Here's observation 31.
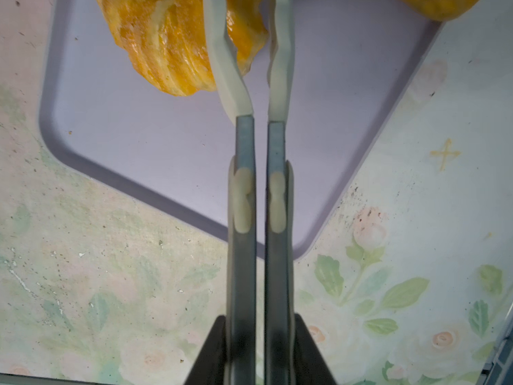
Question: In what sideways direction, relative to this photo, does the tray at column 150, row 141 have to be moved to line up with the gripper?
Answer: right

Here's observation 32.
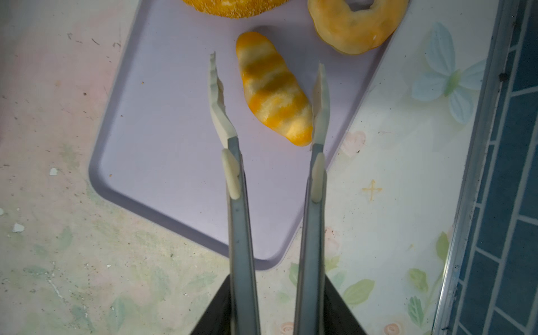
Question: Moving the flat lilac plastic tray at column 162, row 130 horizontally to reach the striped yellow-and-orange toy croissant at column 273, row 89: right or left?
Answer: right

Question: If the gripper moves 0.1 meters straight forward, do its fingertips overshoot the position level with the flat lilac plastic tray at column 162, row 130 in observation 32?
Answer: no

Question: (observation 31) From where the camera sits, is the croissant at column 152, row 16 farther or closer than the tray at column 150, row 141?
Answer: closer

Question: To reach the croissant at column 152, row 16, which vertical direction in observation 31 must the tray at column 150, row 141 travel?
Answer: up

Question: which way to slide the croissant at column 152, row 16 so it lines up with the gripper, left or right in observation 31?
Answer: right

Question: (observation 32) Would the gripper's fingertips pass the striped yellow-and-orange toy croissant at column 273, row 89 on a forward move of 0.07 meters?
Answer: no

